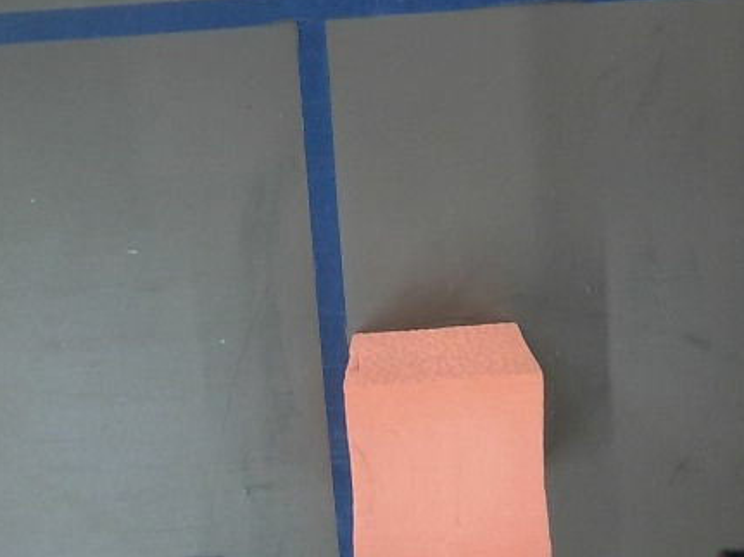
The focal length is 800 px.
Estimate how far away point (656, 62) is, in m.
0.270
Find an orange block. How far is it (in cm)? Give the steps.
Pixel: (444, 402)
Edge pixels: (350, 459), (542, 448)
Apparent size = √((542 − 350)² + (459 − 448)²) = 192 px
Physical size ≈ 5.7 cm
Distance from the camera = focal length × physical size / apparent size = 800 × 5.7 / 192 = 23.8 cm
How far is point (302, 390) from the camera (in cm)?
29.2
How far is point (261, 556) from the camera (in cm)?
30.5
